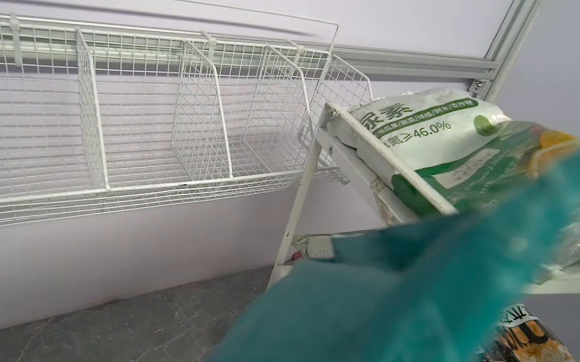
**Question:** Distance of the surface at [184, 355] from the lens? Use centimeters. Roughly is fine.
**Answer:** Maybe 49 cm.

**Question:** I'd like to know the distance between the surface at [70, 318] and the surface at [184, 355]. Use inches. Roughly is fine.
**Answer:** I get 7 in.

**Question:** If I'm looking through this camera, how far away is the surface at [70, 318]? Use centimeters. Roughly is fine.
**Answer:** I'd say 47 cm.

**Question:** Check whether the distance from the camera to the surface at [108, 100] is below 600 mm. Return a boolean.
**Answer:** True

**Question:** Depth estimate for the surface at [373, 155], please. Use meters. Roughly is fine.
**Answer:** It's roughly 0.30 m from the lens.

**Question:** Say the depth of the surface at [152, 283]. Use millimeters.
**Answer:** That's 561 mm.

